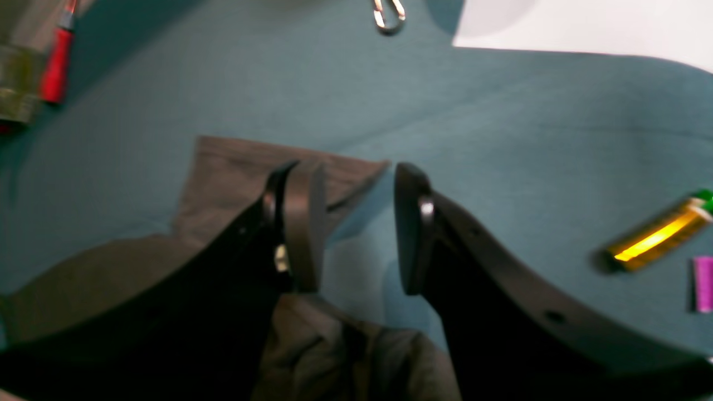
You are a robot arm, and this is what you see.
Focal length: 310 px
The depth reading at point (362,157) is 19.7 cm.
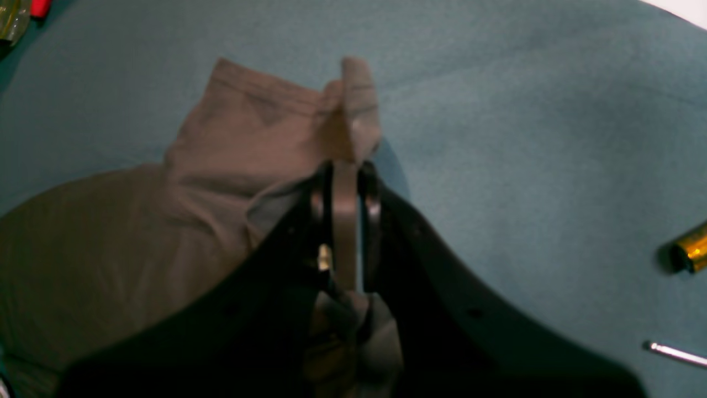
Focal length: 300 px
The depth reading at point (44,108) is 28.6 cm.
